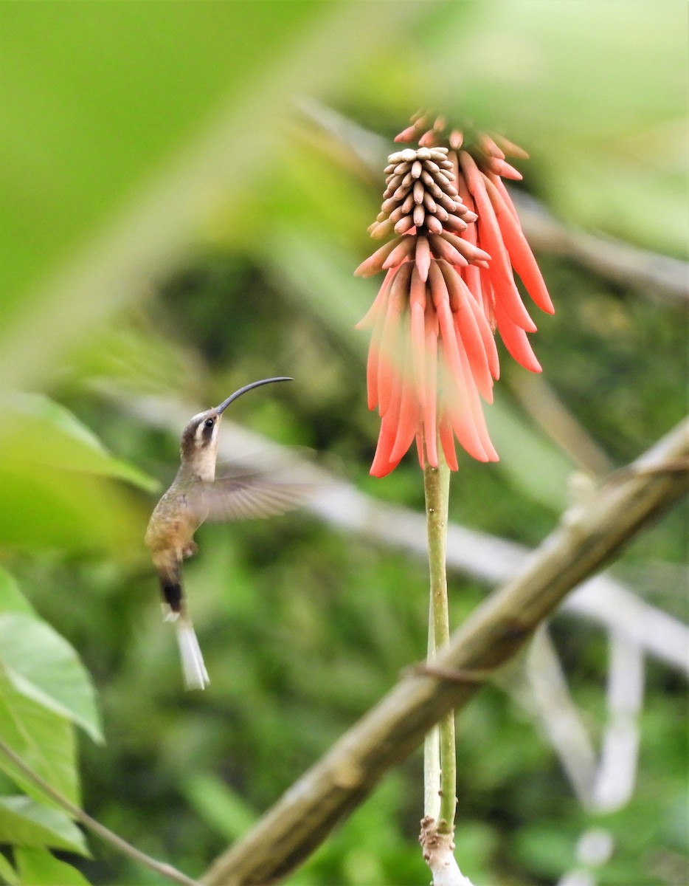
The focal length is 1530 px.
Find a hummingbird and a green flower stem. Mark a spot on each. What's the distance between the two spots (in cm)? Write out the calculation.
Hummingbird: pixel (198, 509), depth ≈ 76.0 cm
Green flower stem: pixel (437, 639), depth ≈ 60.4 cm
Offset in the image plane ≈ 11.9 cm
Depth offset = 76.0 - 60.4 = 15.6 cm
Straight-line distance = √(offset in the image plane² + depth offset²) = √(11.9² + 15.6²) = 19.6 cm
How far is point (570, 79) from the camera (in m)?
0.343
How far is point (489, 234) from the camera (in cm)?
62.0
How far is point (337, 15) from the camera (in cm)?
33.8
